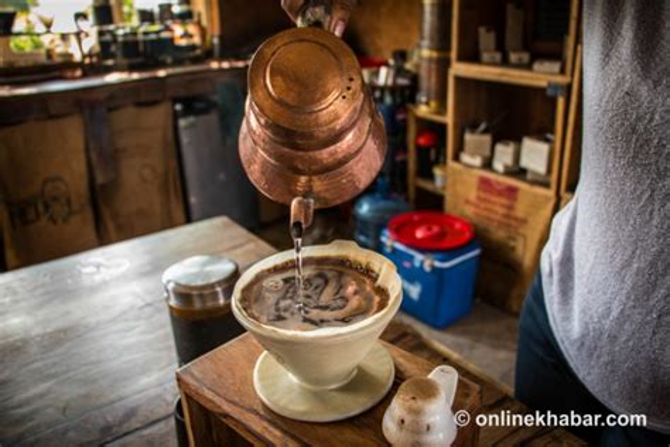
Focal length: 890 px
The spot at pixel x=643, y=306 lies at a distance from the copper kettle at pixel x=310, y=120 of about 42.9 cm.
From the lens, the spot at pixel x=318, y=167 is about 95.2 cm away.
The camera is separated from the copper kettle at pixel x=310, y=120 by 93.0 cm.
The real-world distance between the spot at pixel x=653, y=225 and the spot at pixel x=318, y=167 is approximately 37.6 cm.
The spot at pixel x=653, y=225 has a depth from the camera of 98.0 cm.
In this image, the depth of the spot at pixel x=355, y=163 is roughly 96.4 cm.
